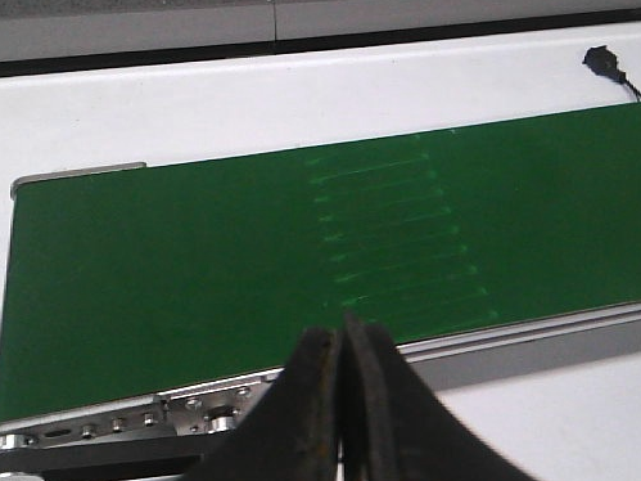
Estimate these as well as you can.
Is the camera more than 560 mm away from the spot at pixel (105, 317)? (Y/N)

N.

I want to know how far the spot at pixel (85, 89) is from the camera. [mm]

Around 533 mm.

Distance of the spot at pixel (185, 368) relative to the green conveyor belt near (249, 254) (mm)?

Around 74 mm.

